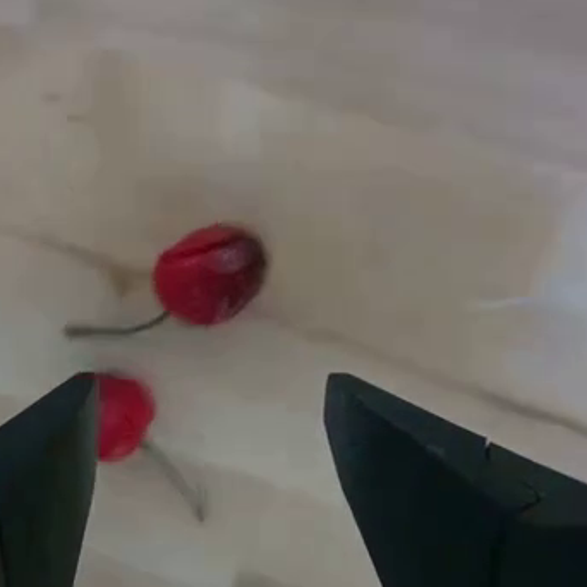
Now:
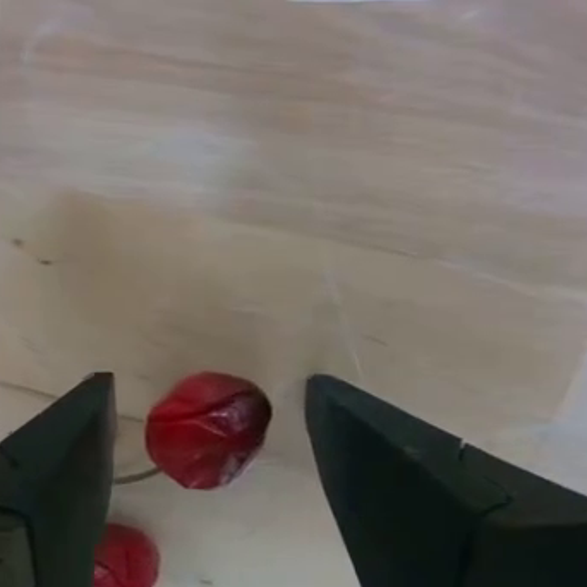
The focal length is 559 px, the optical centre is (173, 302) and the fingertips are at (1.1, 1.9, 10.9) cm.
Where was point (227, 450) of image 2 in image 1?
[225, 291]
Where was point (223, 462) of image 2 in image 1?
[220, 301]
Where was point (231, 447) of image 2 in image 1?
[229, 284]
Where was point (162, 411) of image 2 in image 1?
[169, 254]
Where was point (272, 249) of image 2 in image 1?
[279, 114]
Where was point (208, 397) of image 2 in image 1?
[212, 239]
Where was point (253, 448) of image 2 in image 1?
[249, 296]
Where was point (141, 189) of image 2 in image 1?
[167, 50]
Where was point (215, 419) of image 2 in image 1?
[217, 258]
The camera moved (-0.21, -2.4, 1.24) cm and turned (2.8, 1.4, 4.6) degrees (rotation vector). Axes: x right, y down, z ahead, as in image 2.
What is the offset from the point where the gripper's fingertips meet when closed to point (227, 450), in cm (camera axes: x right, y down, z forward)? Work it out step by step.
In image 1: (225, 291)
Lens distortion: small
Corrected for the turn = (225, 291) rotated by (-2.8, -1.4, -4.6) degrees = (211, 315)
Parallax in y = 315 - 450 = -135 px
Pixels from centre = 315 - 302 = 13 px
Depth = (focal length * move down - pixels from centre * move ahead) / parallax = (559 * (-2.4) - 13 * 1.24) / (-135) = (-1341.6 - 16.12) / (-135) = -1357.72 / (-135) = 10.1 cm
Right of the camera = (x - centre x) * depth / focal length = (227 - 173) * 10.1 / 559 = 1.0 cm
Down from the camera = (y - centre y) * depth / focal length = (450 - 302) * 10.1 / 559 = 2.7 cm
Offset = (right, down, depth) - fingertips = (1.0, 2.7, 10.1) - (1.1, 1.9, 10.9) = (-0.1, 0.8, -0.8) cm
Between the fingers? yes
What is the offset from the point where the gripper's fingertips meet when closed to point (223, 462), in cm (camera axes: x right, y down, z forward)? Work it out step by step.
In image 1: (220, 301)
Lens distortion: small
Corrected for the turn = (220, 301) rotated by (-2.8, -1.4, -4.6) degrees = (207, 325)
Parallax in y = 325 - 462 = -137 px
Pixels from centre = 325 - 302 = 23 px
Depth = (focal length * move down - pixels from centre * move ahead) / parallax = (559 * (-2.4) - 23 * 1.24) / (-137) = (-1341.6 - 28.52) / (-137) = -1370.12 / (-137) = 10.0 cm
Right of the camera = (x - centre x) * depth / focal length = (223 - 173) * 10.0 / 559 = 0.9 cm
Down from the camera = (y - centre y) * depth / focal length = (462 - 302) * 10.0 / 559 = 2.9 cm
Offset = (right, down, depth) - fingertips = (0.9, 2.9, 10.0) - (1.1, 1.9, 10.9) = (-0.2, 1.0, -0.9) cm
Between the fingers? yes
